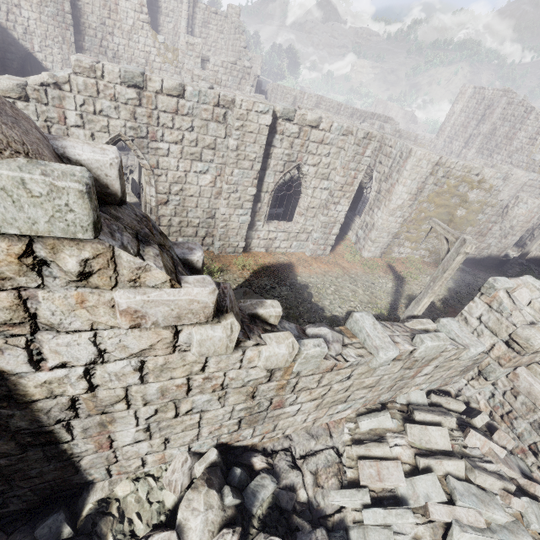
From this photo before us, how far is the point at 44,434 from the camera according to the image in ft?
8.53

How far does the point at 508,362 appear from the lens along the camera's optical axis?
5.48m

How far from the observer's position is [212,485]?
347 cm

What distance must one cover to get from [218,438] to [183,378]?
1.81 metres

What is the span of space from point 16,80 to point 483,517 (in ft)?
45.6

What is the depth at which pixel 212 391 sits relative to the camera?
10.4 ft

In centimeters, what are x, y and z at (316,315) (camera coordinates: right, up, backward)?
(183, -180, -1058)

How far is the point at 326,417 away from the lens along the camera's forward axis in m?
5.05

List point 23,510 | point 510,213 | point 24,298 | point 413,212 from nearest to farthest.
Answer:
point 24,298 < point 23,510 < point 413,212 < point 510,213

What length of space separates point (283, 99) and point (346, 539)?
34925 millimetres

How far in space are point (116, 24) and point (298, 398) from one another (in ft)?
97.7

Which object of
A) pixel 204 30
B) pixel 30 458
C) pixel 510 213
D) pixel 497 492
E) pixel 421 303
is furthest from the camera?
pixel 204 30

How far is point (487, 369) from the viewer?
5809mm

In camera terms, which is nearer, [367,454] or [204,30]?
[367,454]

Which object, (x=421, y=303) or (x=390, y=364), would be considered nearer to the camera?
(x=390, y=364)

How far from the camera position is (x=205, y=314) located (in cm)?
227

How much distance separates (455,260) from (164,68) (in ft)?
91.2

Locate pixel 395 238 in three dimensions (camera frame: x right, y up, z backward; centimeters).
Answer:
(740, 187, -1595)

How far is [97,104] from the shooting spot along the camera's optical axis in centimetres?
825

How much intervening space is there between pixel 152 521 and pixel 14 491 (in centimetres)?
157

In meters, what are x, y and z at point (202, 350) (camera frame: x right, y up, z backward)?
(-0.64, -0.76, -2.53)

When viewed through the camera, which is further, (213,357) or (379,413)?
(379,413)

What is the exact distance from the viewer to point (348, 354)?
13.0ft
